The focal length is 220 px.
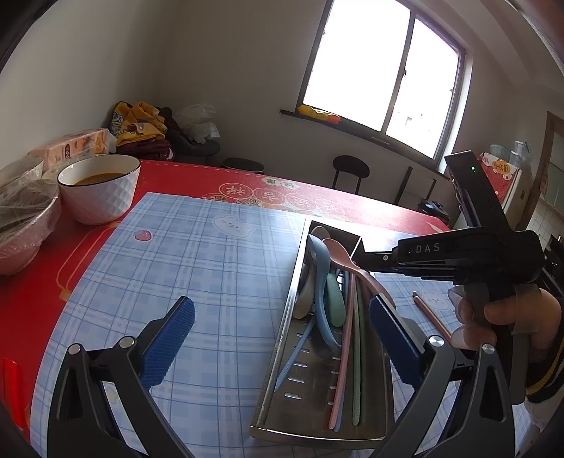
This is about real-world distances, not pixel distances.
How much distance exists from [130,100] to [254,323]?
3.596 feet

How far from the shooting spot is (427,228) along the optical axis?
591 mm

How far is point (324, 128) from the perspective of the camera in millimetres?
1183

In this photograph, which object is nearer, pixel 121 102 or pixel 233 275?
pixel 233 275

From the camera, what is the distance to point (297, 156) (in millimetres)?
1255

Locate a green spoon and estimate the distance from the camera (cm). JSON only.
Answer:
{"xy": [335, 299], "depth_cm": 22.0}

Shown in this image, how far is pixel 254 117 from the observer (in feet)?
3.603

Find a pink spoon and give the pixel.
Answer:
[349,262]

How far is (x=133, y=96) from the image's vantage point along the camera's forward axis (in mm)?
695

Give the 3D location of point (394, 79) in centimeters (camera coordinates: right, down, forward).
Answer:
(84.8, -114.8, 113.0)

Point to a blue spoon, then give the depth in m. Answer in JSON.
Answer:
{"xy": [322, 282], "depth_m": 0.228}

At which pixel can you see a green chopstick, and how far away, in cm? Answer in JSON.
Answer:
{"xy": [430, 313], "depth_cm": 24.3}

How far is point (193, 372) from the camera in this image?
135 millimetres

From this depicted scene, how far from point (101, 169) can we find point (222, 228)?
0.847 feet

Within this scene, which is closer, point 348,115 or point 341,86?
point 341,86

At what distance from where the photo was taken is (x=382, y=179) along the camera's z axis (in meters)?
1.418

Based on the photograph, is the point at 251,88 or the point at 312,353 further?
the point at 251,88

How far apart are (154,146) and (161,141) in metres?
0.050

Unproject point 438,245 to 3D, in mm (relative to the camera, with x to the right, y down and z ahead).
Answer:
(108, 8, 120)

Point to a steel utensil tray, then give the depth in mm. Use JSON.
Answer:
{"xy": [282, 338], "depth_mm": 141}

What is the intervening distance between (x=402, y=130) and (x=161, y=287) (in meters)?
1.824

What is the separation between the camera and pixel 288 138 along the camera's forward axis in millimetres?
1193
